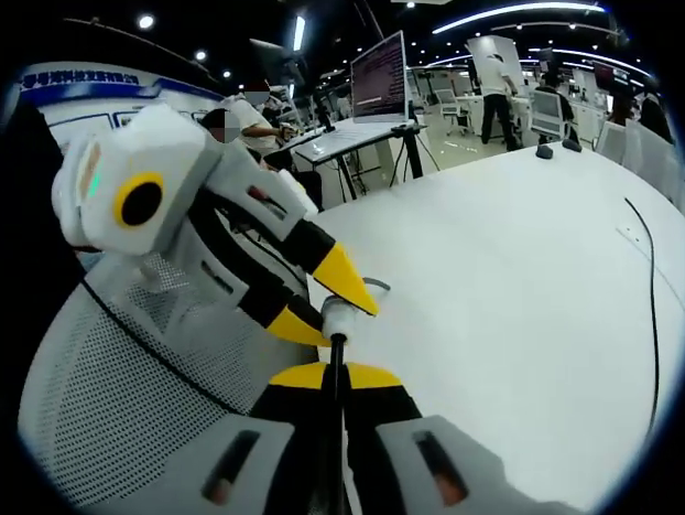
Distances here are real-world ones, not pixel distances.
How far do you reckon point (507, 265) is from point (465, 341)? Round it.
13 centimeters
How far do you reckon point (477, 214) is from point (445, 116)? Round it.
482 centimeters
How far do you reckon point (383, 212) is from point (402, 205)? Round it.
4 centimeters
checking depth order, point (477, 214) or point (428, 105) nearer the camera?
point (477, 214)
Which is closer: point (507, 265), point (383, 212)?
point (507, 265)
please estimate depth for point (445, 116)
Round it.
380 centimeters
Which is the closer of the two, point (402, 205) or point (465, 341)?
point (465, 341)
